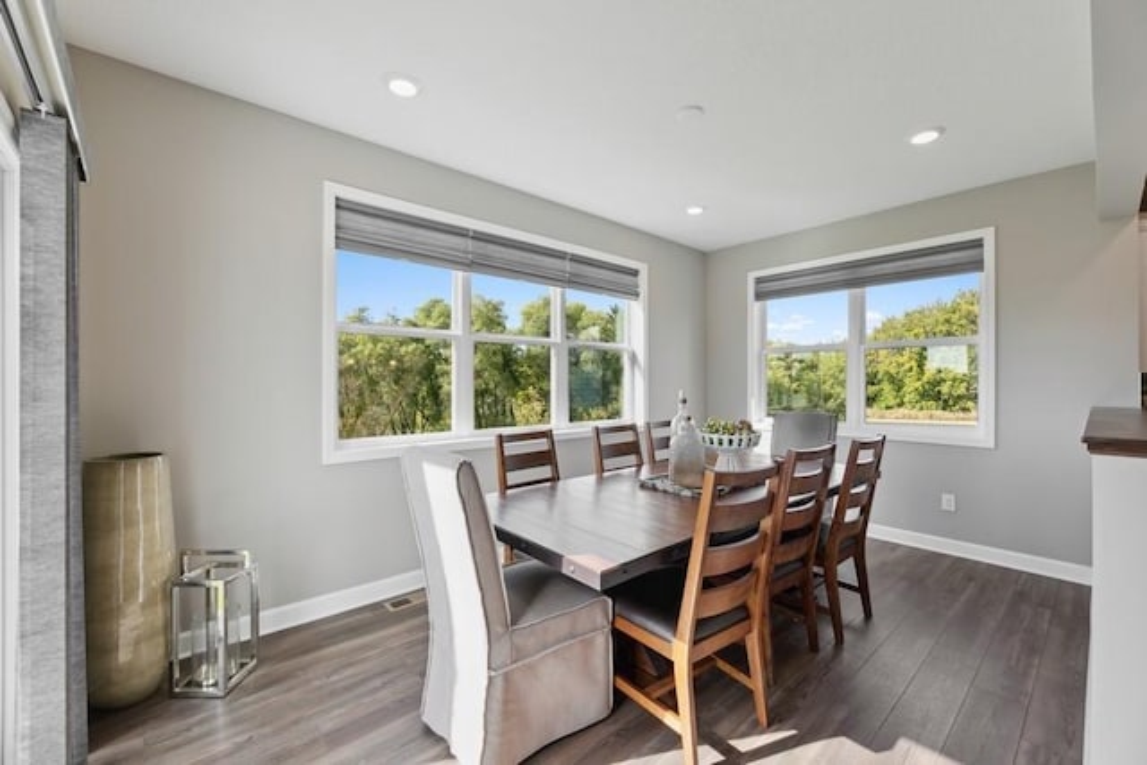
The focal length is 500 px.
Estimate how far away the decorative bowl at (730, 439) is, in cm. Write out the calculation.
Edges: (703, 441), (759, 440)
Physical size ~ 26.5 cm
Apparent size = sqrt((759 - 703)**2 + (441 - 440)**2) = 56 px
Depth = focal length * physical size / apparent size = 500 * 26.5 / 56 = 236.6 cm
